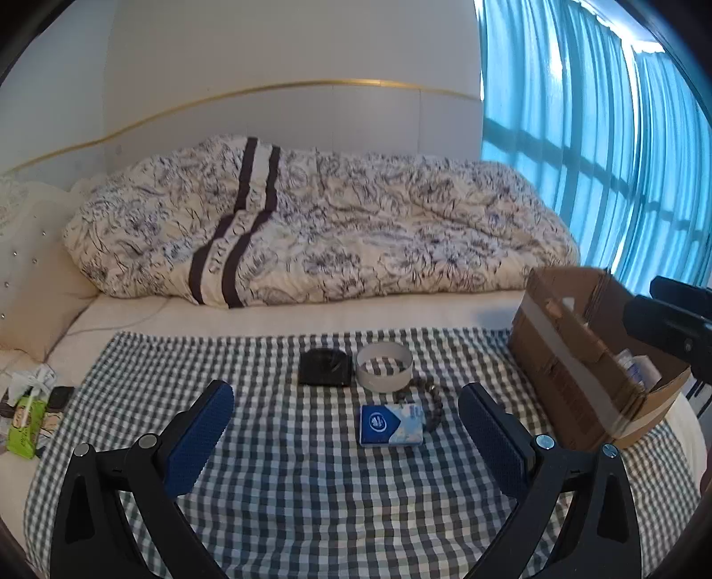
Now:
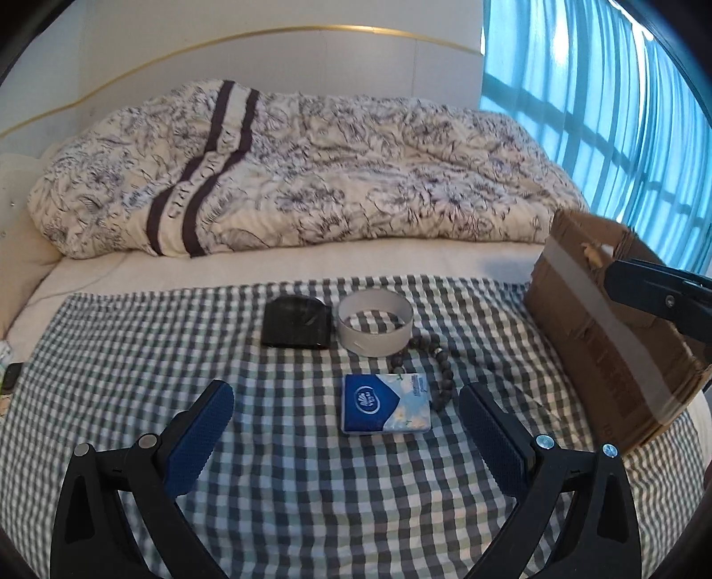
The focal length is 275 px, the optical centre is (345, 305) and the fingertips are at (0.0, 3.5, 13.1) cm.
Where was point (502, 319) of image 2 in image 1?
[486, 361]
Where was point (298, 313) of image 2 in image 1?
[326, 360]
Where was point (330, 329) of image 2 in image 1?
[351, 373]
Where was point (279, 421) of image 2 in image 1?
[314, 438]
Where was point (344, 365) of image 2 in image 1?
[361, 399]
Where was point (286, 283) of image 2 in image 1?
[315, 336]
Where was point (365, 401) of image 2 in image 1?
[376, 423]
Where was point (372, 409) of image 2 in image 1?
[381, 428]
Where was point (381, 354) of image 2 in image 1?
[388, 390]
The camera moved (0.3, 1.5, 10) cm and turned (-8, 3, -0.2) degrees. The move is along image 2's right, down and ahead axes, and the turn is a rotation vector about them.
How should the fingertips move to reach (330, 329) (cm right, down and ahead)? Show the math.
Same point in image 1: (351, 373)
Lens distortion: small
Corrected for the turn = (351, 373) rotated by (8, -3, 0.2) degrees = (336, 333)
Disparity in x = 336 - 330 = 6 px, too small to triangulate
Depth by eye ≈ 28.4 cm
Right of the camera = (x - centre x) · depth / focal length = (330 - 345) · 28.4 / 275 = -1.5 cm
Down from the camera = (y - centre y) · depth / focal length = (329 - 305) · 28.4 / 275 = 2.5 cm
From the fingertips = (right, down, depth) - fingertips = (-1.5, 2.5, 28.4) - (0.0, 3.5, 13.1) = (-1.5, -1.0, 15.3) cm
Between the fingers? no
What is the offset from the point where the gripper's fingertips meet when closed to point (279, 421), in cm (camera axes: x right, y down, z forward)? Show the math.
Same point in image 1: (314, 438)
Lens distortion: too large to triangulate
Depth by eye ≈ 22.1 cm
Right of the camera ≈ -5.7 cm
Down from the camera ≈ 10.1 cm
From the fingertips = (right, down, depth) - fingertips = (-5.7, 10.1, 22.1) - (0.0, 3.5, 13.1) = (-5.7, 6.6, 9.0) cm
Between the fingers? no
